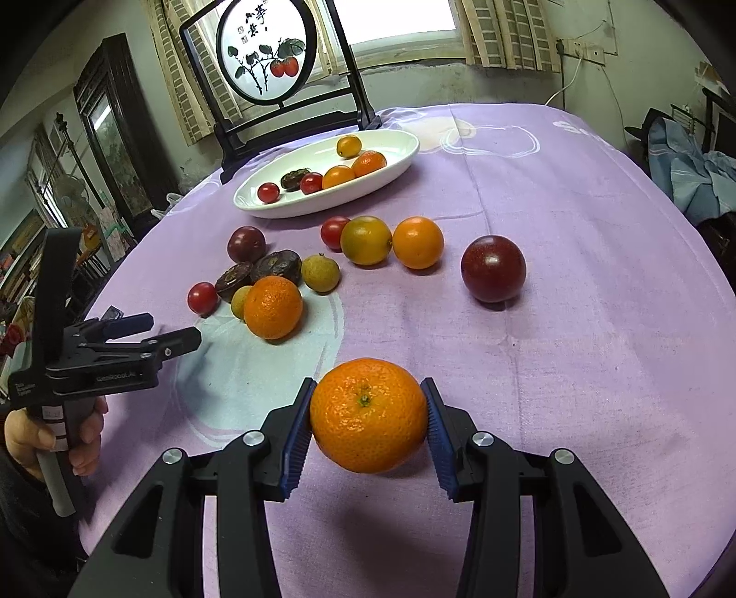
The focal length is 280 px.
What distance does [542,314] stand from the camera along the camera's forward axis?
151mm

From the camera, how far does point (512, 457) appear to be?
6.5cm

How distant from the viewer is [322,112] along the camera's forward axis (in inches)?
38.81

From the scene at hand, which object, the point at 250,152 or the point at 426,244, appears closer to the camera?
the point at 426,244

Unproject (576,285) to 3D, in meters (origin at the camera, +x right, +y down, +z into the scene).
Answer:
(0.140, -0.019, 0.154)

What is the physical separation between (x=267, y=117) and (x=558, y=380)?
26.37 inches

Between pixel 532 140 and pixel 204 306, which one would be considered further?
pixel 532 140

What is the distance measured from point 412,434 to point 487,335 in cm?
8.8

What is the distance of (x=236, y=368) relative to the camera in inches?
7.31

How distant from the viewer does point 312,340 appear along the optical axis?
186 mm

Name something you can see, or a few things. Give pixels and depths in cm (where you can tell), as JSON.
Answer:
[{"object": "plate", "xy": [396, 166], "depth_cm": 26.3}, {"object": "plum", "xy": [493, 269], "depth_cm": 14.8}, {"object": "loose mandarin", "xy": [273, 307], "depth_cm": 17.5}, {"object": "painted screen", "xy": [267, 51]}]

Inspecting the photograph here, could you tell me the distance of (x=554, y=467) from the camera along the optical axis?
58mm

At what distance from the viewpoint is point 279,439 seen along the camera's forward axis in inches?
3.07

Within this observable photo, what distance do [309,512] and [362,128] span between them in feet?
1.79

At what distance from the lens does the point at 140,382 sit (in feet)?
0.40

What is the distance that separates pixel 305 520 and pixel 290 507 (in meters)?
0.01

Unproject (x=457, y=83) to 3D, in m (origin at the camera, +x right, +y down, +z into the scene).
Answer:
(0.334, -0.879, 0.779)

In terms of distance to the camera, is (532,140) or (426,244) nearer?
(426,244)
